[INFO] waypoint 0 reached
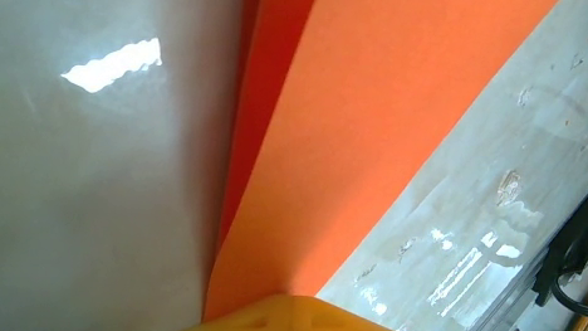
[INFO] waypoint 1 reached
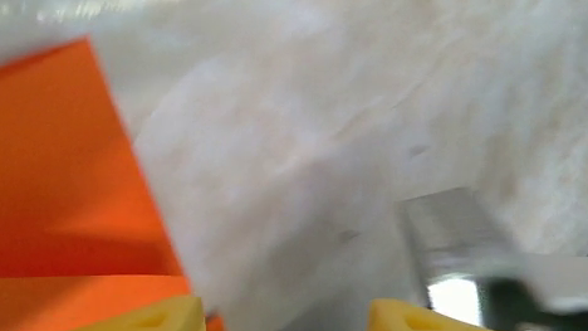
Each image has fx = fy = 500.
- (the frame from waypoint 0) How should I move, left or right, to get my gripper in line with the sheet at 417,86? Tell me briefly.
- From what I can see, right.
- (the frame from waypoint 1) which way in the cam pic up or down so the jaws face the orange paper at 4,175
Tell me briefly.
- Direction: up.
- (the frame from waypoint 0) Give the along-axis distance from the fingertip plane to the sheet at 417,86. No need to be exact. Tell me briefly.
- Close to 1 centimetre.
